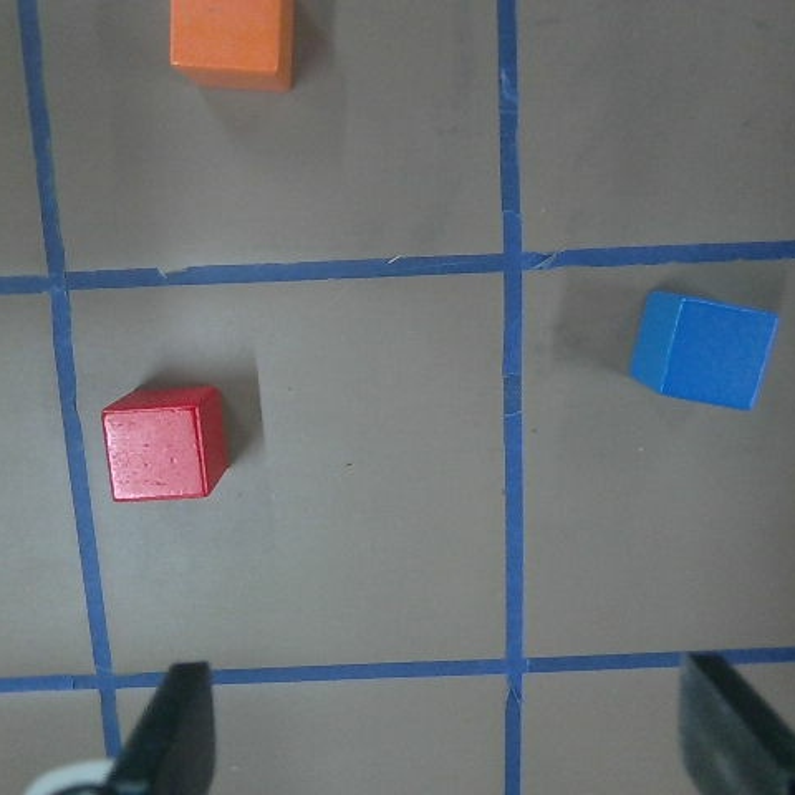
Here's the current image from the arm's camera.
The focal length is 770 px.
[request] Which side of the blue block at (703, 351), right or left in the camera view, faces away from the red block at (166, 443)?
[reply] Right
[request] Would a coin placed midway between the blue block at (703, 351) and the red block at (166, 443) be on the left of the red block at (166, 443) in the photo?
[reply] No
